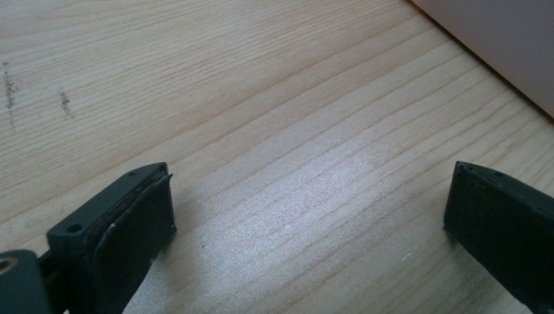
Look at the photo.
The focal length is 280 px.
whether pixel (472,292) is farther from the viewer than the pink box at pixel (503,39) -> No.
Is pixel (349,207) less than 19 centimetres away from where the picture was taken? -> Yes.
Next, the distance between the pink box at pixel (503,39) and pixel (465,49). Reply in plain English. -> The vector from the pink box at pixel (503,39) to pixel (465,49) has a length of 0.02 metres.
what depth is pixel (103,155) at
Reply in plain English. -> The range from the camera to pixel (103,155) is 0.11 metres.
